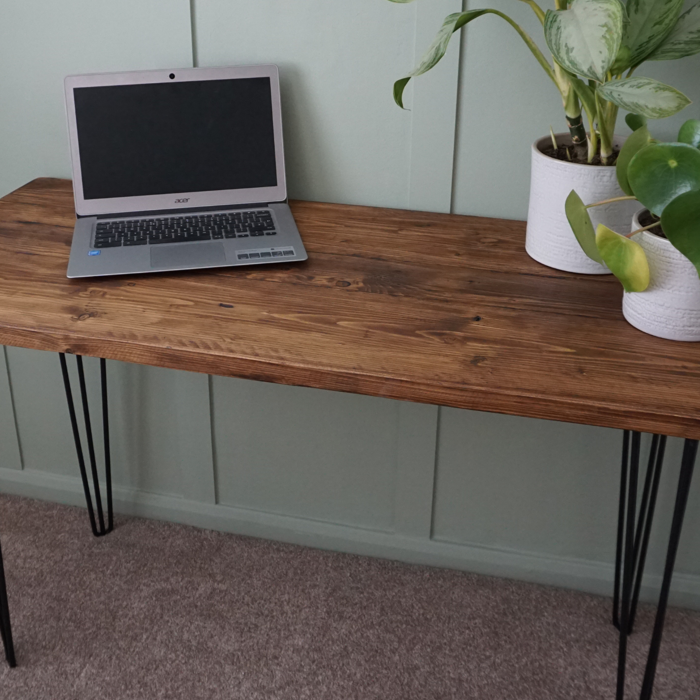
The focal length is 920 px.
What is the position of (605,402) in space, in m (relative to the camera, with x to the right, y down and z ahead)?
(0.28, 0.06, 1.03)

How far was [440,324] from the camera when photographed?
1195mm

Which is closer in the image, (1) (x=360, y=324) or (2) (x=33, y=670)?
(1) (x=360, y=324)

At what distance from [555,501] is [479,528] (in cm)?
16

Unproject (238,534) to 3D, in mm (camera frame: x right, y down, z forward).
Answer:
(-239, 396, 1981)

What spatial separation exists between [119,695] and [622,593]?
0.86 m

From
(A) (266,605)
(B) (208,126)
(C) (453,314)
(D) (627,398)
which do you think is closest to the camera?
(D) (627,398)

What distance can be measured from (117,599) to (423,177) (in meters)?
1.00

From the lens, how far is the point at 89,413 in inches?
75.5

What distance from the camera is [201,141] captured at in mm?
1514

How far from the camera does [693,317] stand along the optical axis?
1134mm

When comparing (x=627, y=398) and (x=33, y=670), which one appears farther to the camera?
(x=33, y=670)

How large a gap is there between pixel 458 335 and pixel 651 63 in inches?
22.4

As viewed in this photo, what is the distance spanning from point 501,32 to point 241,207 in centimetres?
51

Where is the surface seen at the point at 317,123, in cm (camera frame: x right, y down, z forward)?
(-6, -39, 156)

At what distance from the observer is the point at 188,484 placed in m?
1.96

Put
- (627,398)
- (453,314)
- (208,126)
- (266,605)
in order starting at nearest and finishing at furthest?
(627,398) → (453,314) → (208,126) → (266,605)

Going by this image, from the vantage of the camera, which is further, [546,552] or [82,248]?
[546,552]

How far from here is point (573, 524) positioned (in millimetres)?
1796

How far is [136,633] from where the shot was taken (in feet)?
5.65

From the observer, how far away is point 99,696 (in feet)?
5.23

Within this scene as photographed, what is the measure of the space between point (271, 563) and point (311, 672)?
0.98 feet

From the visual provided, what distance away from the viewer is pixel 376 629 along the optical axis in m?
1.75
